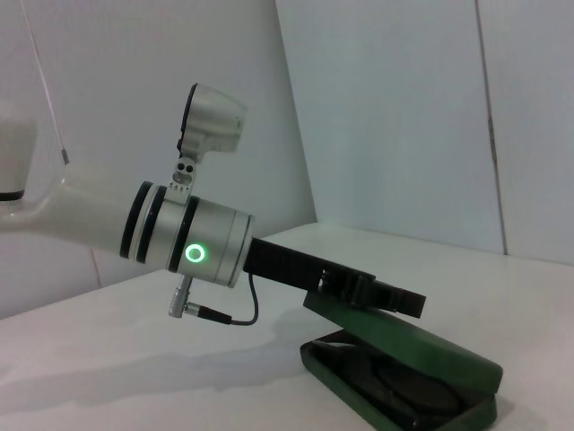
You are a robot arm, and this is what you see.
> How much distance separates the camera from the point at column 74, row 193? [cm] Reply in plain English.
The camera is separated from the point at column 74, row 193 by 32.2 cm.
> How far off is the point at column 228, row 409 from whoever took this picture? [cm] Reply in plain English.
In camera coordinates, the point at column 228, row 409 has a depth of 39.5 cm.
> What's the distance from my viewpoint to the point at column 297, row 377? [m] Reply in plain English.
The distance from the camera to the point at column 297, row 377 is 0.424 m.
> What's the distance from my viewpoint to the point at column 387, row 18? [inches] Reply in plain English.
The point at column 387, row 18 is at a depth of 25.7 in.
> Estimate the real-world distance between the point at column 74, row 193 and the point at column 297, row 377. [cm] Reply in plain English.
The point at column 74, row 193 and the point at column 297, row 377 are 21.7 cm apart.
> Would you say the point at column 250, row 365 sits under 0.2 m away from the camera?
No.
